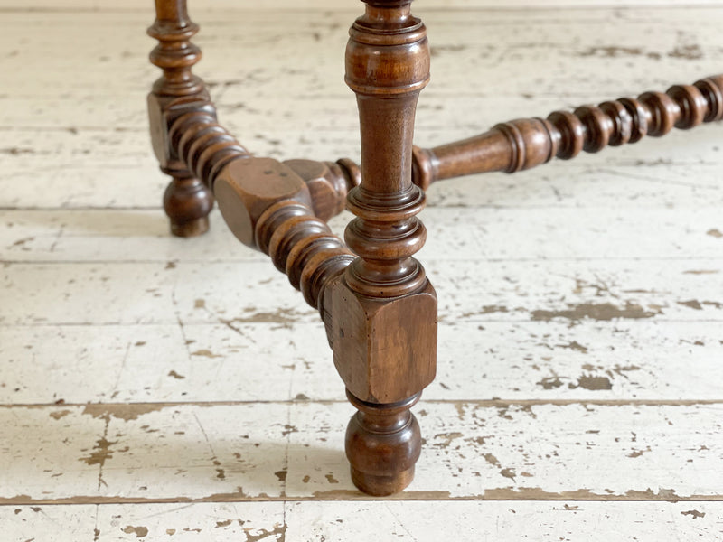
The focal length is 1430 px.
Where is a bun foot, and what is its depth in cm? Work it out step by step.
Location: (382, 445)
Edge pixels: (380, 496), (385, 405)
Apparent size = √((385 − 380)² + (496 − 405)²) = 91 px
True size ≈ 6.2 cm
Depth = focal length × true size / apparent size = 1430 × 6.2 / 91 = 97.4 cm
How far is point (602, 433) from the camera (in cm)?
103.1
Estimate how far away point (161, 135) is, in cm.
129.9
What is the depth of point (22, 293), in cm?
121.9
